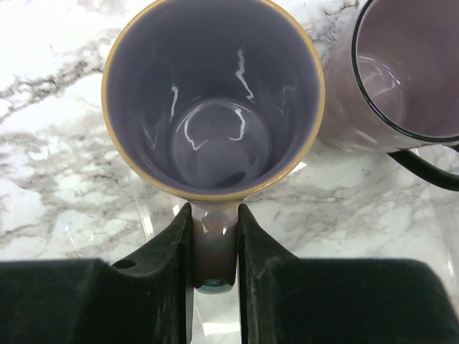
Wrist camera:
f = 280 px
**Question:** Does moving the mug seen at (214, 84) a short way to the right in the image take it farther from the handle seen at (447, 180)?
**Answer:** no

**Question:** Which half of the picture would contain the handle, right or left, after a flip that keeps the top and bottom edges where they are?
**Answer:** left

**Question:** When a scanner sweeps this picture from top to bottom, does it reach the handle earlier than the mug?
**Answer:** no

